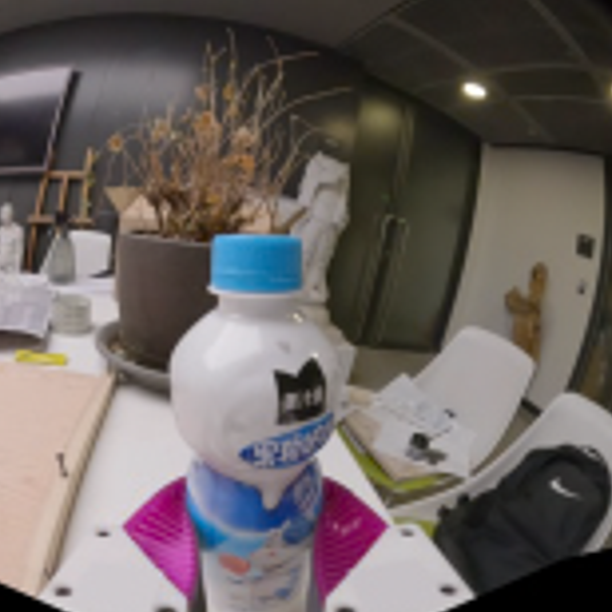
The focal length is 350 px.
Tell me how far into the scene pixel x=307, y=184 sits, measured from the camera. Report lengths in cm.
220.0 cm
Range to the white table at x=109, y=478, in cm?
25.2 cm
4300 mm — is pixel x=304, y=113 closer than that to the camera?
yep
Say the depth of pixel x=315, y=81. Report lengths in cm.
243.8 cm
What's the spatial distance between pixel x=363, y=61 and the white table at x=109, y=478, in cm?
340.1 cm
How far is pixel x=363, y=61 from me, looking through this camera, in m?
2.530 m
